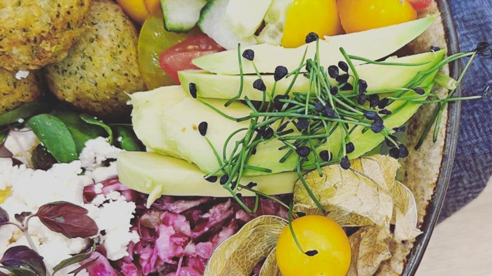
Kindly provide the distance between the falafel ball near [100, 63] and the yellow cherry tomato near [373, 7]. Roughly is fine. Use a full sentence. -> The distance of the falafel ball near [100, 63] from the yellow cherry tomato near [373, 7] is about 9 centimetres.
In the real world, how wide is the avocado slice near [266, 150]? Roughly is fine. Use a full sentence. -> The width across the avocado slice near [266, 150] works out to 2 centimetres.
Give the depth of the avocado slice near [266, 150] relative to the camera. Roughly is fine. Use a full sentence. -> The avocado slice near [266, 150] appears at a camera distance of 25 centimetres.
Range to the falafel ball near [100, 63]? Roughly is fine. Use a full sentence. -> The distance between the camera and the falafel ball near [100, 63] comes out to 26 centimetres.
Longest side of the avocado slice near [266, 150] — how long? Roughly is fine. Use a full sentence. -> In real life, the avocado slice near [266, 150] is about 8 centimetres long.
